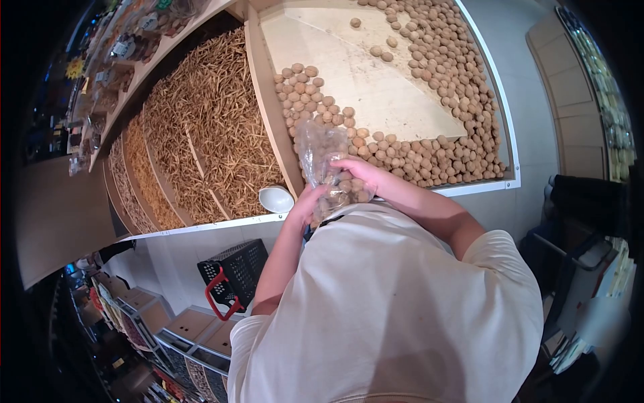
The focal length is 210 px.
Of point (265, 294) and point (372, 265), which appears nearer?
point (372, 265)

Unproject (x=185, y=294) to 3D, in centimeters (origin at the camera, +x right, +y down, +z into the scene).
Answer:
(-192.6, 111.3, 206.7)

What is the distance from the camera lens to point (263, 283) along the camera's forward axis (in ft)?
1.437

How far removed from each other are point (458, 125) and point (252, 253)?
151.5 cm

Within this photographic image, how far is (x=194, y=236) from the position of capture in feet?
6.285

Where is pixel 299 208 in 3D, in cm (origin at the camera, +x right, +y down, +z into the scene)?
(-7.5, -0.6, 50.8)

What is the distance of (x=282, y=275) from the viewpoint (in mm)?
444

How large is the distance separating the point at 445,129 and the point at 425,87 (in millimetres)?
142

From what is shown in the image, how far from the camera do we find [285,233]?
0.490 meters

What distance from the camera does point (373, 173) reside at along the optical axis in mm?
477

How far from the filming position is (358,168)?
1.577 ft

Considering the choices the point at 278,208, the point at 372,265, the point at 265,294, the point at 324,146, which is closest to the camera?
the point at 372,265

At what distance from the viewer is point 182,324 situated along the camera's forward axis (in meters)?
1.705

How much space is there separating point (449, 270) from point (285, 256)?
1.177ft

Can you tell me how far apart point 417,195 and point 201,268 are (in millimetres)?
1508

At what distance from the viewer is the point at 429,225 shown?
402mm

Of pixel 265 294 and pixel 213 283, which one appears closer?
pixel 265 294

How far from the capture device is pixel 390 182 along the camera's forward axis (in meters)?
0.462

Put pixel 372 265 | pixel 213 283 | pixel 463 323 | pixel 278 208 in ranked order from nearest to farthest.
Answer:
pixel 463 323
pixel 372 265
pixel 278 208
pixel 213 283

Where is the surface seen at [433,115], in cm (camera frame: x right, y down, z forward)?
(30.7, -28.0, 50.4)

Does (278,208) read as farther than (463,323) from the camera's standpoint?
Yes

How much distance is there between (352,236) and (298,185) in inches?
12.27

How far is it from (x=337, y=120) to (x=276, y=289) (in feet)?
1.533
